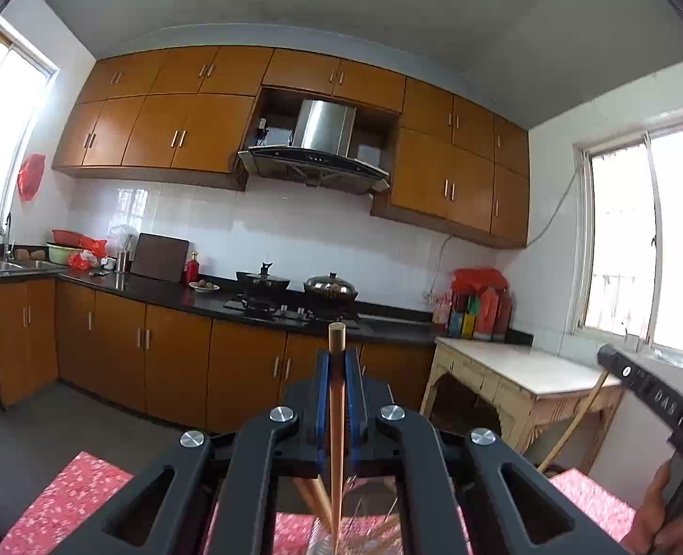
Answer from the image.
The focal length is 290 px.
point (x=130, y=124) camera range:
1.3m
point (x=183, y=79) camera range:
1.3m
point (x=505, y=182) camera range:
1.7m
